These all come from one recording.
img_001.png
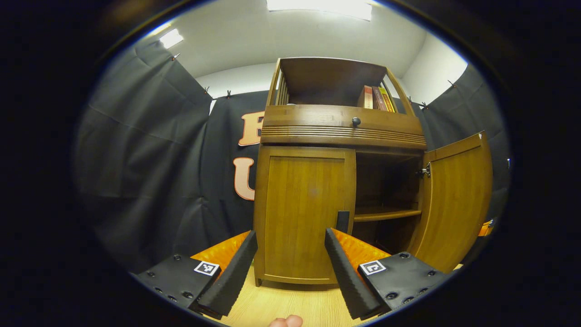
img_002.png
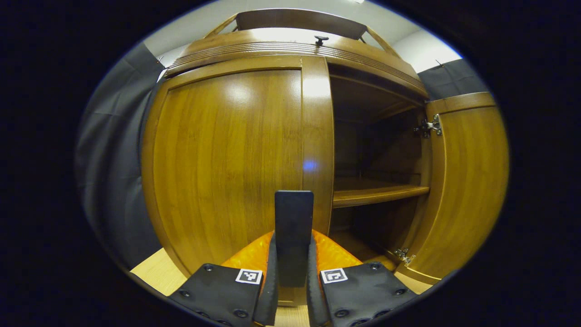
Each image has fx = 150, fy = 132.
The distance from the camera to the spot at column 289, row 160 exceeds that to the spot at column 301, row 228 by 58mm.
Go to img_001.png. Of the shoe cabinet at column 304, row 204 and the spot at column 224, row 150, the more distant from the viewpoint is the spot at column 224, row 150.
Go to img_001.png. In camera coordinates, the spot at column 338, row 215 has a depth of 351mm.
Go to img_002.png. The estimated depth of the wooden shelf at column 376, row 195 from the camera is 203mm.
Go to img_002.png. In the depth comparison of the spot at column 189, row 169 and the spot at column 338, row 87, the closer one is the spot at column 189, row 169.
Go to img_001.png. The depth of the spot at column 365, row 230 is 668mm.
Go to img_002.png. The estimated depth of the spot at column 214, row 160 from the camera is 174mm.
